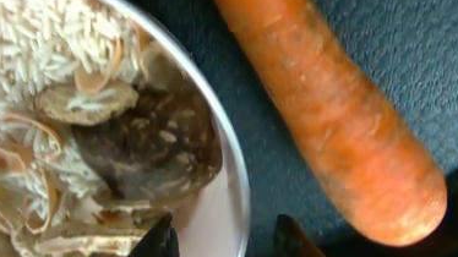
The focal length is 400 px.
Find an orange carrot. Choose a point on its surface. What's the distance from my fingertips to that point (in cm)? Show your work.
Where the fingertips would meet: pixel (224, 237), depth ≈ 9.5 cm
Orange carrot: pixel (379, 174), depth ≈ 10.7 cm
Ahead = object depth − fingertip depth = 10.7 − 9.5 = 1.2 cm
Right of the fingertips ≈ 4.1 cm
Down from the fingertips ≈ -1.3 cm
Straight-line distance = √(ahead² + right² + down²) = √(1.2² + 4.1² + (-1.3)²) = 4.5 cm
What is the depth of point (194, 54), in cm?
12.9
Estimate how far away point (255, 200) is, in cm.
15.0
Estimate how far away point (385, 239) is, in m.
0.116
